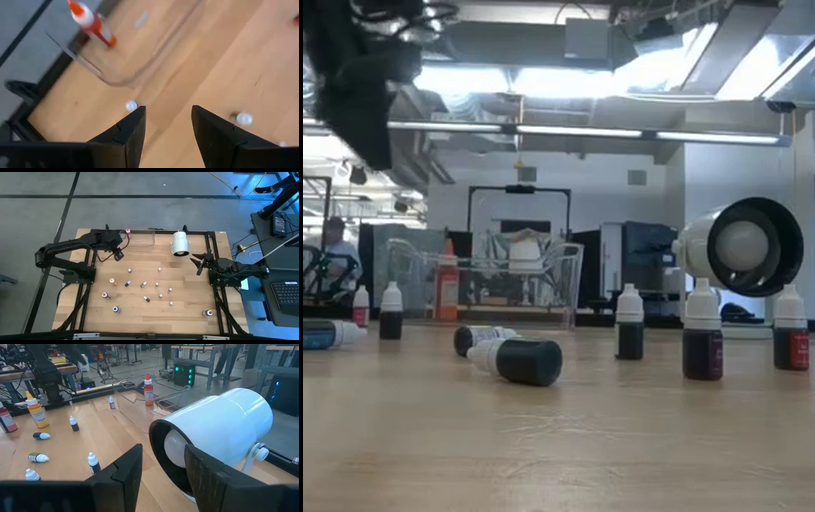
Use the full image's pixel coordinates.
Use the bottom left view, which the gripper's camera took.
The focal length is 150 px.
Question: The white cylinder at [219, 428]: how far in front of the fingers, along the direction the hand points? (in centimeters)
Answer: 5.7 centimeters

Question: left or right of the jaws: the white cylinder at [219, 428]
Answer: Right

